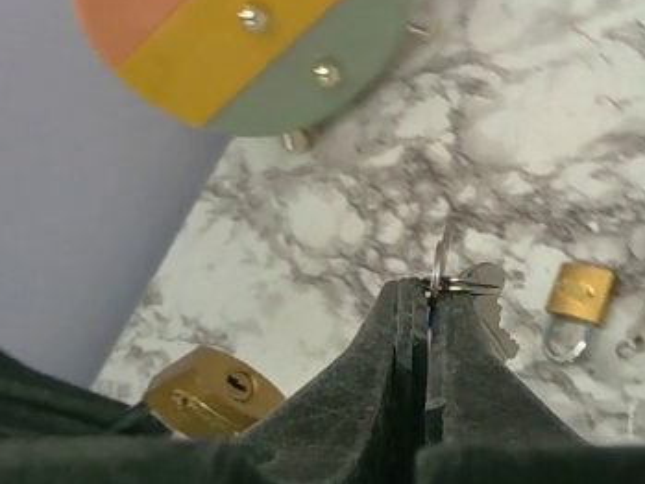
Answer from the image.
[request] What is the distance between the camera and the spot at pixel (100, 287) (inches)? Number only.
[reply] 34.0
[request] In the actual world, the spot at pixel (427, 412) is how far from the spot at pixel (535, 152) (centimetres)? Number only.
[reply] 46.0
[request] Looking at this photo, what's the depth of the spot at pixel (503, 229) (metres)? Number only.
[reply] 0.514
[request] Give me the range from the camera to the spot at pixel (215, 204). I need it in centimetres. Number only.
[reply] 79.9
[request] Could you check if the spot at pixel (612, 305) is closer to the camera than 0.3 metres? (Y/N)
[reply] N
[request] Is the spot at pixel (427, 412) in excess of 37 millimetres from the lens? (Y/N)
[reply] Y
